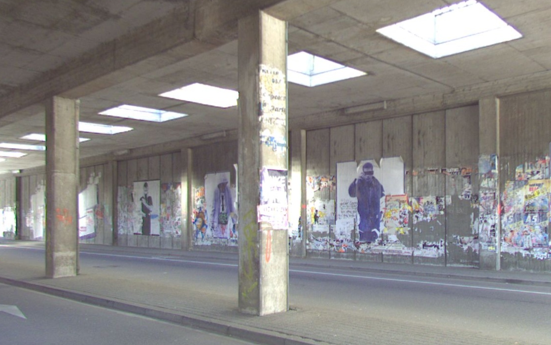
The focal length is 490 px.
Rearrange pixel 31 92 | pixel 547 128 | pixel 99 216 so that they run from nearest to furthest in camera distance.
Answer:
1. pixel 547 128
2. pixel 31 92
3. pixel 99 216

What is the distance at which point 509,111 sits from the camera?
1241 cm

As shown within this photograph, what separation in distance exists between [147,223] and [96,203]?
224 inches

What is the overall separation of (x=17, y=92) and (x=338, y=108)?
9.05m

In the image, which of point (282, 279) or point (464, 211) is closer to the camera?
point (282, 279)

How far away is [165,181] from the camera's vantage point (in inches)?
960

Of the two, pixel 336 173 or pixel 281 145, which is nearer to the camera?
pixel 281 145

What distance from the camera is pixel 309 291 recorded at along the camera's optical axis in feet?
31.8

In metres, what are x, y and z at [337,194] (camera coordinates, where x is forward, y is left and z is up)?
(16.51, -2.11, -0.73)

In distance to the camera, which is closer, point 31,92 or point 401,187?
point 31,92

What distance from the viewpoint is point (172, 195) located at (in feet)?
78.6

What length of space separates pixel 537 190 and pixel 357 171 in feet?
18.9

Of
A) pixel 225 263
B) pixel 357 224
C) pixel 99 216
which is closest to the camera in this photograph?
pixel 357 224

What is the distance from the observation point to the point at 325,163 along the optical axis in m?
17.0

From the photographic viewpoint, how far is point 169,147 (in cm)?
2389

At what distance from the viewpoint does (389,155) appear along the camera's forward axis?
1509 centimetres

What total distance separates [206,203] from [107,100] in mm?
7712

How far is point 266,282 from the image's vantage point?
21.7 feet

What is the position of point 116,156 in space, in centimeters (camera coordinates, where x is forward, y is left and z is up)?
(2734, 834, 77)

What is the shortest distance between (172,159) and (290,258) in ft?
58.5

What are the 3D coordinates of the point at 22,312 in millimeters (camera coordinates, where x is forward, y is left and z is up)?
(8213, 4004, -2192)

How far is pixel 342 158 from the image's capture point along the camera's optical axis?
16.5 m

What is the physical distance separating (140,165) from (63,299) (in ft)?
56.7
